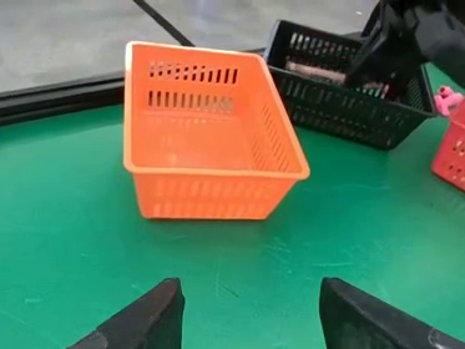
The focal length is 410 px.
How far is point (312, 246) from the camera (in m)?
0.299
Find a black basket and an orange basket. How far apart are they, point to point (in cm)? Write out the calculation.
Black basket: pixel (348, 112), depth: about 36.3 cm
Orange basket: pixel (215, 156), depth: about 33.6 cm
Difference across the image: about 12.8 cm
Depth difference = 36.3 - 33.6 = 2.7 cm
Straight-line distance = sqrt(difference across the image^2 + depth difference^2) = sqrt(12.8^2 + 2.7^2) = 13.1 cm
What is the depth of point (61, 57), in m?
1.801
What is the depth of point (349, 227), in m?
0.319
